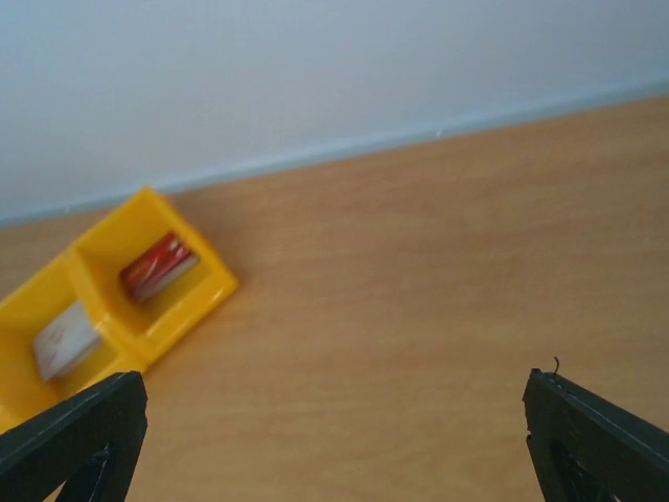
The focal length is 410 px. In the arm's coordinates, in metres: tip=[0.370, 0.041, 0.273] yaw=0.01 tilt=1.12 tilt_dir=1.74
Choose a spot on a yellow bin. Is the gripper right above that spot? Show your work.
Yellow bin: pixel (138, 332)
Where the gripper would land: (444, 501)
Offset right in the image ≈ -0.281 m
Offset up in the image ≈ 0.152 m
Image right, in the arm's axes = (cos(yaw), sin(yaw)) = (cos(0.01), sin(0.01)) = (1.000, 0.010)
Image up, in the arm's axes = (-sin(yaw), cos(yaw)) = (-0.010, 1.000)
Move = offset right × image right + offset up × image up = -0.281 × (1.000, 0.010) + 0.152 × (-0.010, 1.000) = (-0.283, 0.149) m
Target = tip + move = (0.370, 0.041) + (-0.283, 0.149) = (0.087, 0.190) m
Length of the move = √((-0.283)² + 0.149²) = 0.320 m
Lined up (within 0.02 m)? 0.320 ≥ 0.02, so no
